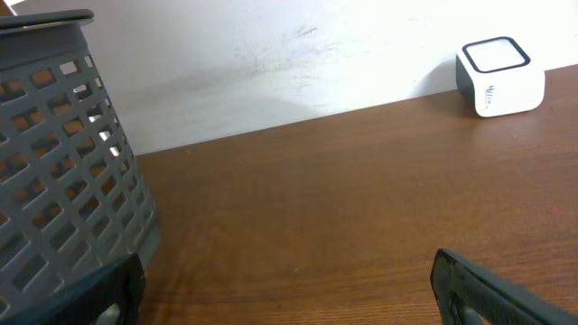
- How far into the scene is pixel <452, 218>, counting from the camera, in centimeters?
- That's 30.5 centimeters.
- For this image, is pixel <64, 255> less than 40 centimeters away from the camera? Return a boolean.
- True
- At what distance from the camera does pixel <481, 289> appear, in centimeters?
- About 7.0 centimeters from the camera.
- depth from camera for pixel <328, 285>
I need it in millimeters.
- I'd estimate 274 millimeters.
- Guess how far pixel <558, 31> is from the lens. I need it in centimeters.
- Roughly 50.1 centimeters from the viewpoint.
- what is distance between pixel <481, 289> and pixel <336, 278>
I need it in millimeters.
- Estimated: 223 millimeters.
